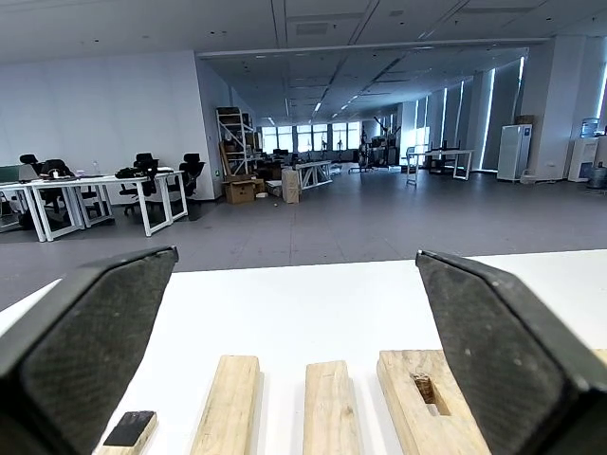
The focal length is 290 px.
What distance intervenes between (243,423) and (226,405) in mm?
21

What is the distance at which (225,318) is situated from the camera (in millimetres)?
360

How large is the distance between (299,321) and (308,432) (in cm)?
16.1

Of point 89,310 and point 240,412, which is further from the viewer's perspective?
point 240,412

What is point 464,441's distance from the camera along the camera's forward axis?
17.2 centimetres

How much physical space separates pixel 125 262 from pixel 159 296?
0.062 feet

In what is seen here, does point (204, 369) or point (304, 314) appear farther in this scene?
point (304, 314)

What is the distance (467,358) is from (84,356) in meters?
0.082

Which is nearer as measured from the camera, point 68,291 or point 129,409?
point 68,291

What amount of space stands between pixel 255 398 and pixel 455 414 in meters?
0.143

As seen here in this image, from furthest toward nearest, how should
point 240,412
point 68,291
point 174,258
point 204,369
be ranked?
point 204,369, point 240,412, point 174,258, point 68,291

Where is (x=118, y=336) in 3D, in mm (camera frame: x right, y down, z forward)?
(-43, 22, 66)

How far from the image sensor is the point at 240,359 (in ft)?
0.837

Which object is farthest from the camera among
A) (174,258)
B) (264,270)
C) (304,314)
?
(264,270)

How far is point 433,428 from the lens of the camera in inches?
7.11

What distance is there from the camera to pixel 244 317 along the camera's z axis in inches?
14.17

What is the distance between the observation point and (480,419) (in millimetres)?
63

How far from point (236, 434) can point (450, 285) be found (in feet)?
0.588

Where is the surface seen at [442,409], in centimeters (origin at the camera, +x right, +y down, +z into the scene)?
(9.7, 11.7, 20.0)

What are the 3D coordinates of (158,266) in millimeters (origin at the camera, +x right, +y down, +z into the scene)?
(-43, 7, 86)

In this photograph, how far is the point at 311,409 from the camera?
20.4 cm

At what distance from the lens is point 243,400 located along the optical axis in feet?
0.700

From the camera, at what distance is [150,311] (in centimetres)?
8.0
